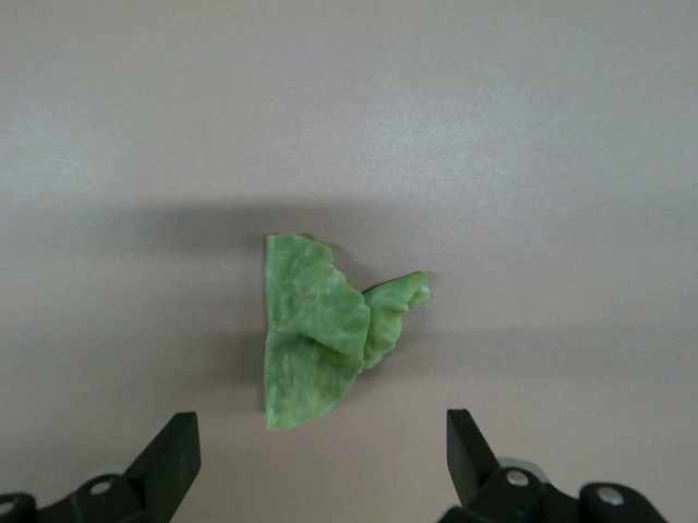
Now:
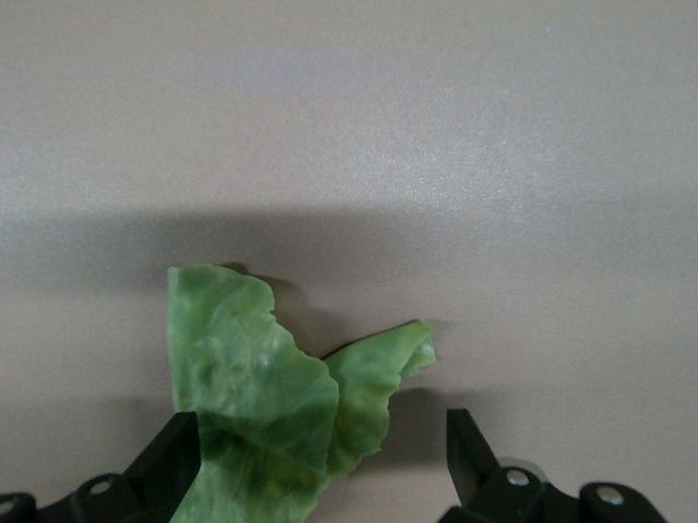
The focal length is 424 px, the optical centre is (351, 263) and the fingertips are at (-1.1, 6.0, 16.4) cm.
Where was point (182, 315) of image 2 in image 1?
[276, 264]
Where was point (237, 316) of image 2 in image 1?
[309, 265]
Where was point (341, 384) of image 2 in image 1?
[372, 308]
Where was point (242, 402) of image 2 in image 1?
[314, 316]
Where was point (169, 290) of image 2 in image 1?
[268, 249]
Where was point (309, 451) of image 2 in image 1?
[352, 347]
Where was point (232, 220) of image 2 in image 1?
[306, 207]
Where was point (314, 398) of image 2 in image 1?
[355, 316]
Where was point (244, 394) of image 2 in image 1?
[316, 311]
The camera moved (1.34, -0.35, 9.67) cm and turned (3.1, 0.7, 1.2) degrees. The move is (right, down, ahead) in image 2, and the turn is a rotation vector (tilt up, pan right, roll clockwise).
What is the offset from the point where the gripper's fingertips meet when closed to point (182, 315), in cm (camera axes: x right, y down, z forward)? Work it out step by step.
In image 1: (276, 264)
Lens distortion: small
With the camera's turn undone = (276, 264) rotated by (-3.1, -0.7, -1.2) degrees = (271, 289)
Shift in x = 271 - 182 = 89 px
Pixels from centre = 271 - 351 = -80 px
Depth = (focal length * move right - pixels from centre * move ahead) / shift = (424 * 1.34 - (-80) * 9.67) / 89 = (568.16 - (-773.6)) / 89 = 1341.76 / 89 = 15.1 cm
Right of the camera = (x - centre x) * depth / focal length = (182 - 351) * 15.1 / 424 = -6.0 cm
Down from the camera = (y - centre y) * depth / focal length = (315 - 263) * 15.1 / 424 = 1.9 cm
Offset = (right, down, depth) - fingertips = (-6.0, 1.9, 15.1) - (-1.1, 6.0, 16.4) = (-4.9, -4.1, -1.3) cm
Between the fingers? no
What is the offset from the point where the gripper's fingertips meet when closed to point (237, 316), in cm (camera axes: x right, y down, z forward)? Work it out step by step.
In image 1: (309, 265)
Lens distortion: small
With the camera's turn undone = (309, 265) rotated by (-3.1, -0.7, -1.2) degrees = (304, 289)
Shift in x = 304 - 237 = 67 px
Pixels from centre = 304 - 351 = -47 px
Depth = (focal length * move right - pixels from centre * move ahead) / shift = (424 * 1.34 - (-47) * 9.67) / 67 = (568.16 - (-454.49)) / 67 = 1022.65 / 67 = 15.3 cm
Right of the camera = (x - centre x) * depth / focal length = (237 - 351) * 15.3 / 424 = -4.1 cm
Down from the camera = (y - centre y) * depth / focal length = (316 - 263) * 15.3 / 424 = 1.9 cm
Offset = (right, down, depth) - fingertips = (-4.1, 1.9, 15.3) - (-1.1, 6.0, 16.4) = (-3.0, -4.1, -1.1) cm
Between the fingers? no
